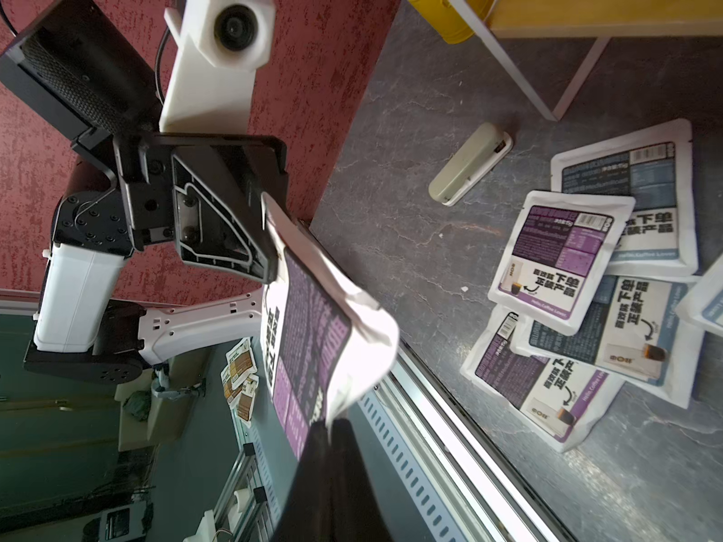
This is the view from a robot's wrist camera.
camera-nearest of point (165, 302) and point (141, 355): point (141, 355)
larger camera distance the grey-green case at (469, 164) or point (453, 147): point (453, 147)
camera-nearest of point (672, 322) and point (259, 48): point (259, 48)
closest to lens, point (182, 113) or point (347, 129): point (182, 113)
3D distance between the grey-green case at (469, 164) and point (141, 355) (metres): 0.485
